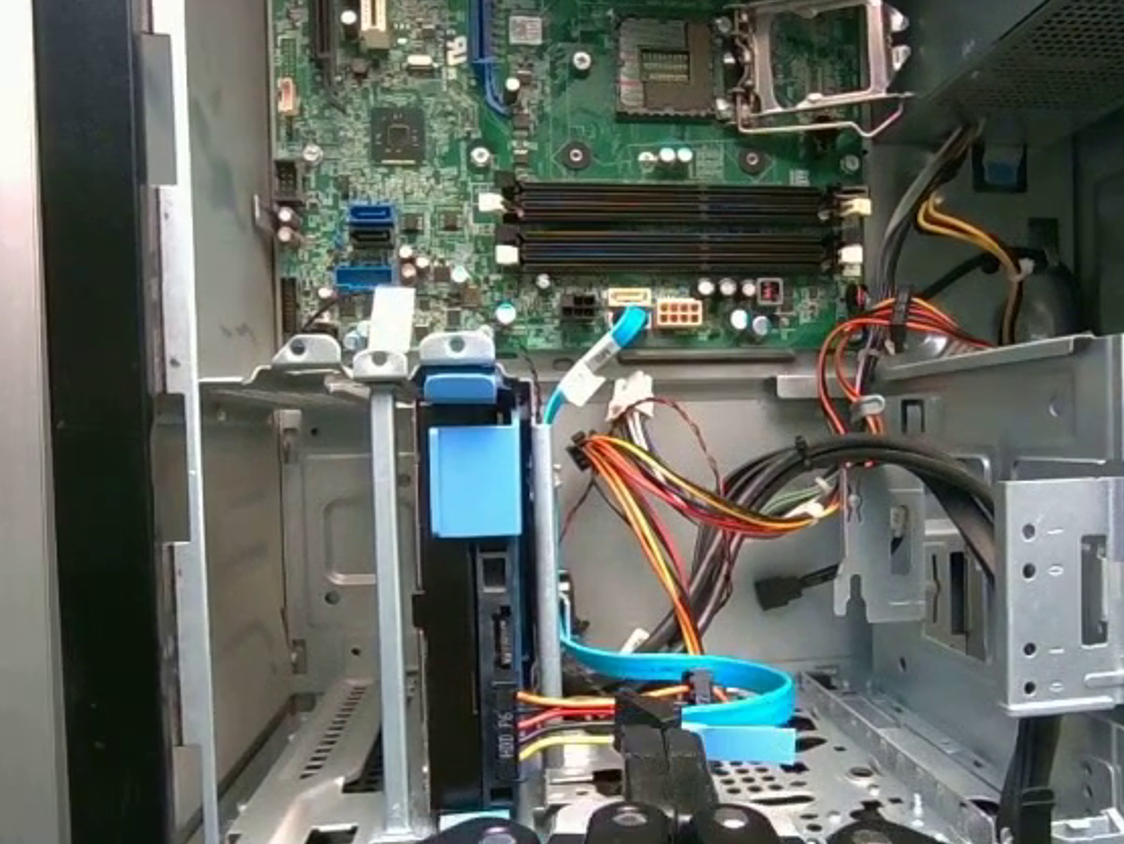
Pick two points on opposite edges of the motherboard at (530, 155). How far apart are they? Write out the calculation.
Actual size ~ 24.2 cm
Edges: (276, 155), (863, 155)
Apparent size = 863 - 276 = 587 px
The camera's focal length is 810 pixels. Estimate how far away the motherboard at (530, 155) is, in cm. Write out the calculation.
Depth = focal length * actual size / apparent size = 810 * 24.2 / 587 = 33.4 cm
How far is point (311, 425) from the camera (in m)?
0.333
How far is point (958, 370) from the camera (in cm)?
27.4
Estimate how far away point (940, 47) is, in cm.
29.8
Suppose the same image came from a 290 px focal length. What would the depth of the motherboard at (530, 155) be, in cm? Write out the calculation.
Depth = focal length * actual size / apparent size = 290 * 24.2 / 587 = 12.0 cm
